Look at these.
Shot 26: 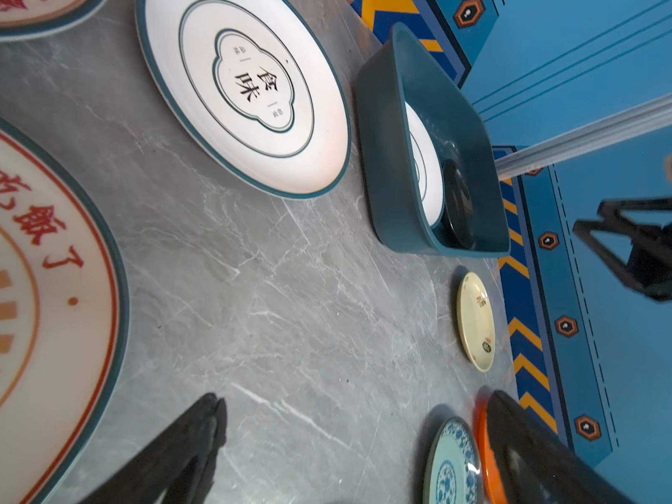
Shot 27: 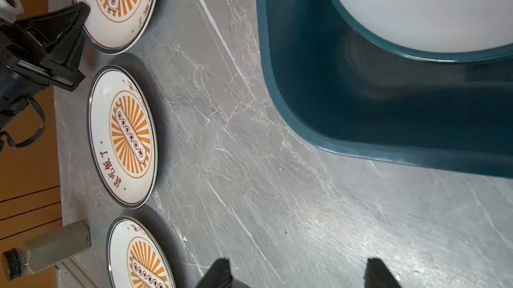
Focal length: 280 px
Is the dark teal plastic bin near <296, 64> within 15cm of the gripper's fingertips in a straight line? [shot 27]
Yep.
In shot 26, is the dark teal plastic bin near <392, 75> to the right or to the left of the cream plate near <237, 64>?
right
